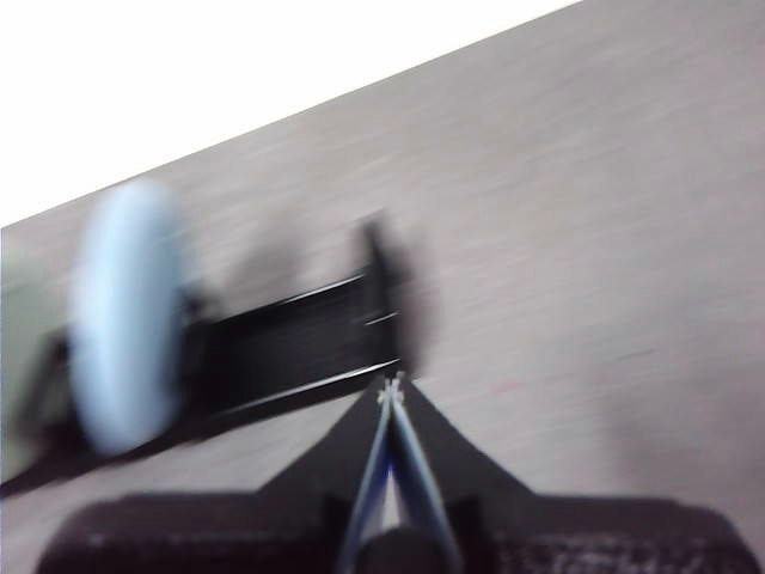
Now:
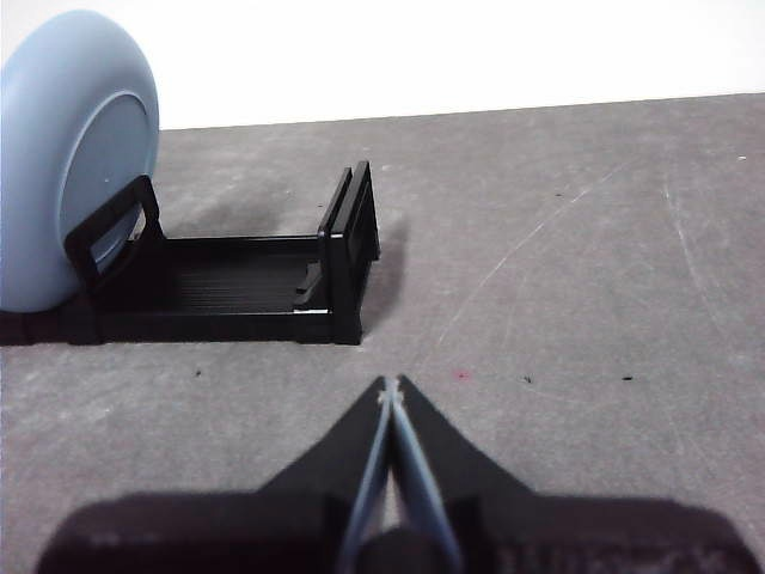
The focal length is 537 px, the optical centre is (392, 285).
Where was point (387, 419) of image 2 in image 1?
on the gripper
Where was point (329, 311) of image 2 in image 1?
[388, 364]
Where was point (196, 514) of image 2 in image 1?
on the gripper
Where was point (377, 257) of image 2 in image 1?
[401, 281]
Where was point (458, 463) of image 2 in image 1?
on the gripper
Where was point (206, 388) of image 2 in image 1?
hidden
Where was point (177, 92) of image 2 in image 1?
[145, 133]
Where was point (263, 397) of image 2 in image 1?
hidden
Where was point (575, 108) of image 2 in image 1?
[525, 29]
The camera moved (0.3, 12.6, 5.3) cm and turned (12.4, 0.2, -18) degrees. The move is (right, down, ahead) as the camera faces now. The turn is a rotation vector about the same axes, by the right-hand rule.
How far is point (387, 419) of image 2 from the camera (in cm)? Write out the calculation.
In image 1: it moves with the camera, so can't triangulate
Depth by eye ≈ 10.8 cm
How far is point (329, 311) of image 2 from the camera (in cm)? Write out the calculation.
In image 1: (388, 364)
Lens distortion: small
Corrected for the turn = (388, 364) rotated by (-12.4, -0.2, 18) degrees = (341, 481)
Disparity in y = 481 - 311 = 170 px
Pixels from centre = 481 - 285 = 196 px
Depth = (focal length * move down - pixels from centre * move ahead) / disparity = (537 * 12.6 - 196 * 5.3) / 170 = (6766.2 - 1038.8) / 170 = 5727.4 / 170 = 33.7 cm
